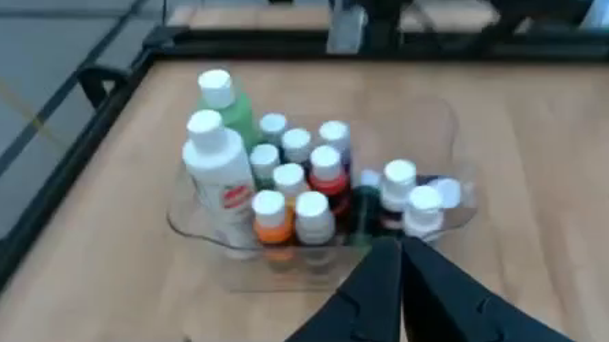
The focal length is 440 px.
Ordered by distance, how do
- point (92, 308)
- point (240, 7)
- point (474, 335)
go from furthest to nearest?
point (240, 7) > point (92, 308) > point (474, 335)

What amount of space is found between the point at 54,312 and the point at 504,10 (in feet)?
1.658

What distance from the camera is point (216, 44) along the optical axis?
72.8 cm

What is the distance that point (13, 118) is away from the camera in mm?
2160

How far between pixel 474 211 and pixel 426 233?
12.9 centimetres

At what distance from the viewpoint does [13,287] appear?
475mm

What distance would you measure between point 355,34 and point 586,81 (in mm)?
346

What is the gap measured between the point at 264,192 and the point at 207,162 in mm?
54

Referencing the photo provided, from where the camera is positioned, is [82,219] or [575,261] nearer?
[575,261]

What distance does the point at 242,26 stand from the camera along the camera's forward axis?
29.98 inches

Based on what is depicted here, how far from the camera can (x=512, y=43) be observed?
2.125 ft

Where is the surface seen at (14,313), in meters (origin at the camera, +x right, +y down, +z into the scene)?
(-0.276, 0.137, 0.454)

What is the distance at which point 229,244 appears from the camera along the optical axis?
0.438 m

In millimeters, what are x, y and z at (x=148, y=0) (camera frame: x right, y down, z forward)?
(-955, -1055, 2857)

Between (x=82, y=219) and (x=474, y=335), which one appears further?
(x=82, y=219)

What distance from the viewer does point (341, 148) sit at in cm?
42.8

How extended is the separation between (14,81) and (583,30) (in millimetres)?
2559

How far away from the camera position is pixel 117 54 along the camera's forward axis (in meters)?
2.474

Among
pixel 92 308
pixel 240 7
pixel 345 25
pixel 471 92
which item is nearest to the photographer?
pixel 92 308

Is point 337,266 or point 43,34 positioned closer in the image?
point 337,266

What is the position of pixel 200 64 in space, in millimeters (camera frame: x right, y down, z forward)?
(-162, -167, 722)

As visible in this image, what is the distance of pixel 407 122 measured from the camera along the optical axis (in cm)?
57.8

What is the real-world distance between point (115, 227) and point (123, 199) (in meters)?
0.042
